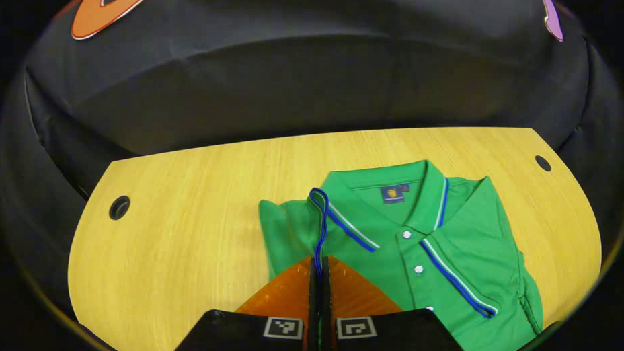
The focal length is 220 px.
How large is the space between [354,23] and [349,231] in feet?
0.94

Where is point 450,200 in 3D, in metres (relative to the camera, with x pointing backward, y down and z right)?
(-0.223, 0.036, 0.170)

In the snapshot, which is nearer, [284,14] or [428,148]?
[284,14]

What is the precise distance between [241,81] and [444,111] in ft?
1.10

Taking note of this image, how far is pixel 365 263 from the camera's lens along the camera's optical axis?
0.625 ft

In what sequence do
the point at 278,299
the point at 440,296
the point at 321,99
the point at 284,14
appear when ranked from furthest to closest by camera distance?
the point at 321,99, the point at 284,14, the point at 440,296, the point at 278,299

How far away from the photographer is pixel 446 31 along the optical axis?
195mm

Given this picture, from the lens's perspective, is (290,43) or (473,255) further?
(290,43)

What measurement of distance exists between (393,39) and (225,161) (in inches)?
12.42

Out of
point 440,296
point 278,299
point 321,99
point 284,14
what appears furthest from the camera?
point 321,99

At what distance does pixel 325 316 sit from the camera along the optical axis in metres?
0.07

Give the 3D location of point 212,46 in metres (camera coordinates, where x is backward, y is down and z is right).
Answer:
(-0.214, -0.192, -0.134)

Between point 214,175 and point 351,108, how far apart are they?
0.23m

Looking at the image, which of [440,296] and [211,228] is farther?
[211,228]

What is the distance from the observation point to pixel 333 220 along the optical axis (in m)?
0.23

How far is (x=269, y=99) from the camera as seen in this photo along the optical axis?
29.0cm

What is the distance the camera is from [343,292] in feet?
0.30

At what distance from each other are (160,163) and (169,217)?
14.7cm

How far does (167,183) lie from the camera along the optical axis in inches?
11.37

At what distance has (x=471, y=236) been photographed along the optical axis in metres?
0.18

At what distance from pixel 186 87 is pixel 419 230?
14.75 inches

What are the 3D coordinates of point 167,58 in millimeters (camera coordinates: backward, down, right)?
(-212, -188, -210)

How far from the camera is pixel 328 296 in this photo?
0.294 ft
